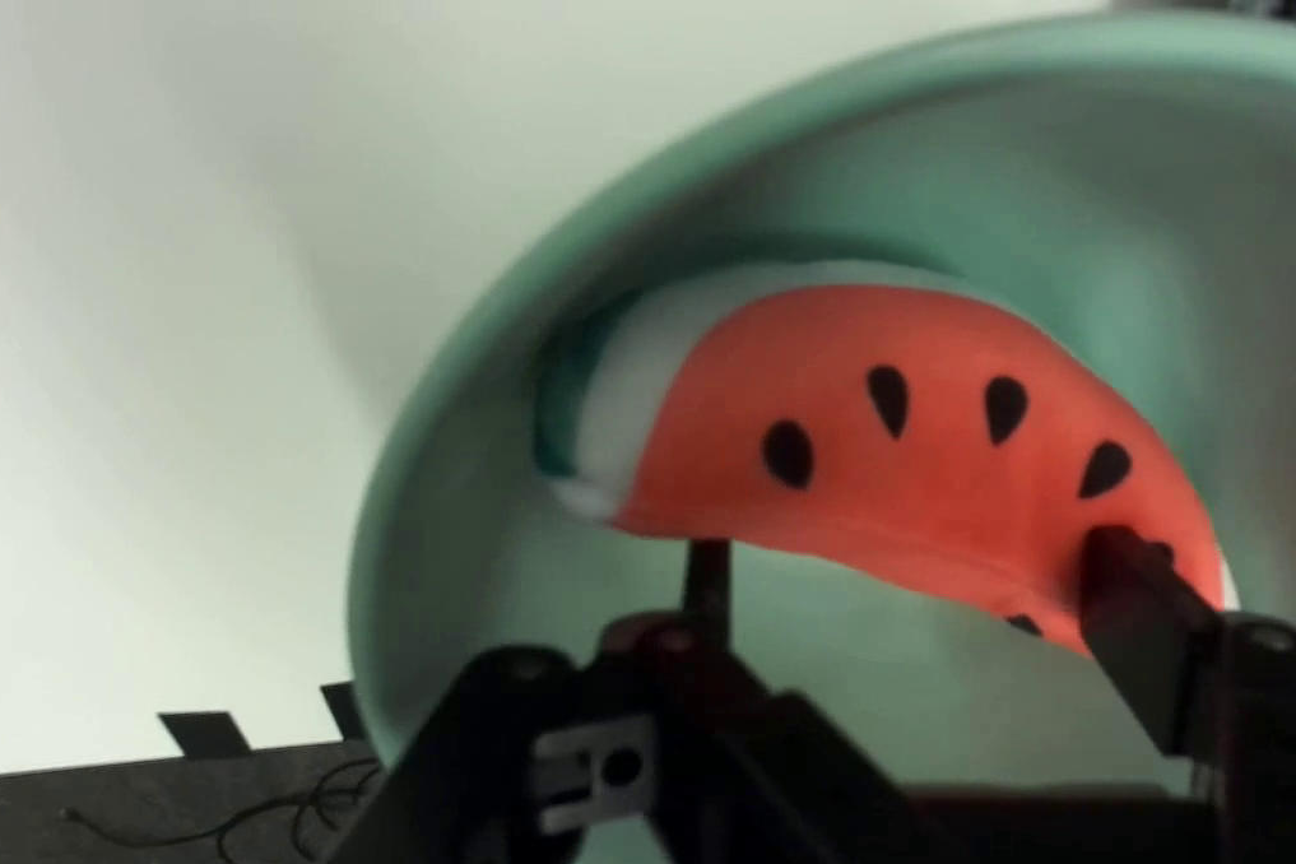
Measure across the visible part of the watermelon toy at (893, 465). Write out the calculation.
Physical size ≈ 5.0 cm
Edge pixels: (866, 571), (943, 276)
Size in pixels = √((943 − 866)² + (571 − 276)²) = 305 px
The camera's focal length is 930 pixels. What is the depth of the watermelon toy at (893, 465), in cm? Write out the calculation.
Depth = focal length × physical size ÷ size in pixels = 930 × 5.0 ÷ 305 = 15.2 cm
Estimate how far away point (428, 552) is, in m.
0.124
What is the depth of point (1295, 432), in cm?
16.0
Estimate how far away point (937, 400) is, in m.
0.146
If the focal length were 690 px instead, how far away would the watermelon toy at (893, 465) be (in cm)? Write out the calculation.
Depth = focal length × physical size ÷ size in pixels = 690 × 5.0 ÷ 305 = 11.3 cm
